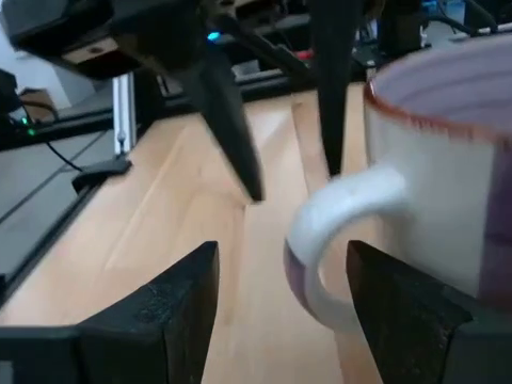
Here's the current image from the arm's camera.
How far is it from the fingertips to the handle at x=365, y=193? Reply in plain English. The handle at x=365, y=193 sits 1.3 inches from the gripper's fingertips.
